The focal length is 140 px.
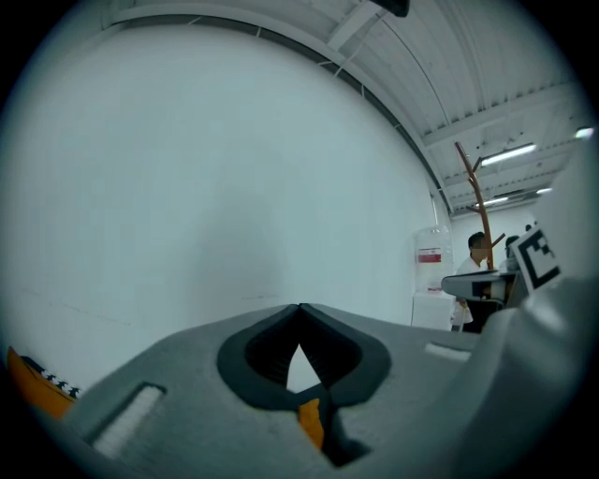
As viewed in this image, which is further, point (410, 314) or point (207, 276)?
point (410, 314)

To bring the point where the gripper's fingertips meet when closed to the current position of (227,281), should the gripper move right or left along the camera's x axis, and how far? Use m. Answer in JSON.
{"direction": "left", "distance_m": 0.174}

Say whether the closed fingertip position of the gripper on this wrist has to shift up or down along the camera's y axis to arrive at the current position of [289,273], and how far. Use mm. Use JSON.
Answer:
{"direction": "down", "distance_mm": 51}

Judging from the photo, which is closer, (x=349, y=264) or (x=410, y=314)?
(x=349, y=264)

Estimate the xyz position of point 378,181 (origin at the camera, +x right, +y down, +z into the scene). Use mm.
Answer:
(468, -324, 736)

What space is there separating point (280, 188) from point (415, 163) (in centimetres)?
211.6

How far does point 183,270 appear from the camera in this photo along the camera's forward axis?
25.7 centimetres

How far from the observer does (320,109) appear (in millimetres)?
585

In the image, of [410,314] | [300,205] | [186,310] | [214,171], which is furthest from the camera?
[410,314]

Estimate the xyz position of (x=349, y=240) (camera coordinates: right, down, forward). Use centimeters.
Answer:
(19.5, 1.9, 52.5)

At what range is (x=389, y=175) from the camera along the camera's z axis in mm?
849

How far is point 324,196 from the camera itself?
19.30 inches

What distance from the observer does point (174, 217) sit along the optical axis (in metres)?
0.26

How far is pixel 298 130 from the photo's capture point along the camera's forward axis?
48.0cm

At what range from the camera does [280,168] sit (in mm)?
416

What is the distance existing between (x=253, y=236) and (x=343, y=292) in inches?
14.27

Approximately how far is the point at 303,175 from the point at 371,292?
0.56m

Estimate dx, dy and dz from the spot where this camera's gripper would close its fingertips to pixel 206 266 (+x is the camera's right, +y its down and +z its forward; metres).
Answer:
(-0.217, 0.015, 0.173)

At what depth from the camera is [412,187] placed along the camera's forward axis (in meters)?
1.12

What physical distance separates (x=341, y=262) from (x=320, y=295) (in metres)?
0.14

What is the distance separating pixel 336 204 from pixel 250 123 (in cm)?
41.6

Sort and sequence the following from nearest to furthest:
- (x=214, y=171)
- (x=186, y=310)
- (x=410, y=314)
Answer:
(x=186, y=310) → (x=214, y=171) → (x=410, y=314)

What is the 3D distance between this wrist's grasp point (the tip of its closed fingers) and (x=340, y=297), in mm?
414

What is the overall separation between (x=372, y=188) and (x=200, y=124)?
2.579ft

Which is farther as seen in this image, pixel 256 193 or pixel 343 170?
pixel 343 170

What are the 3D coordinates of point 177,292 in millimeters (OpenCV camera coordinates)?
(-266, 124, 242)

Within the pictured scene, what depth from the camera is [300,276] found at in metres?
0.40
